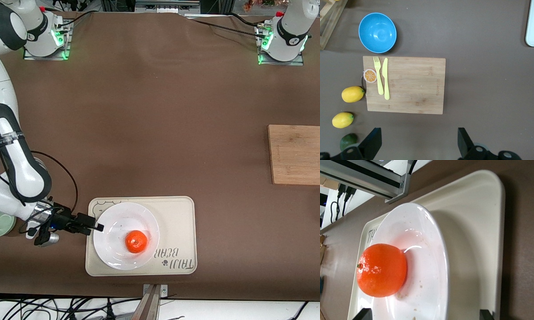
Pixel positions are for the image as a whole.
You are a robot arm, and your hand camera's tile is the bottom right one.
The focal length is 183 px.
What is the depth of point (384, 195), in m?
0.331
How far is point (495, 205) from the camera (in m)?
0.169
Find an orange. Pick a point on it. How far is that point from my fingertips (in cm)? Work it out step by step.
Where the fingertips would meet: pixel (427, 313), depth ≈ 16.4 cm
Orange: pixel (381, 270), depth ≈ 22.8 cm
Ahead = object depth − fingertip depth = 22.8 − 16.4 = 6.4 cm
Right of the fingertips ≈ -6.2 cm
Down from the fingertips ≈ -3.1 cm
Distance = √(ahead² + right² + down²) = √(6.4² + (-6.2)² + (-3.1)²) = 9.4 cm
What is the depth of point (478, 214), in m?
0.184
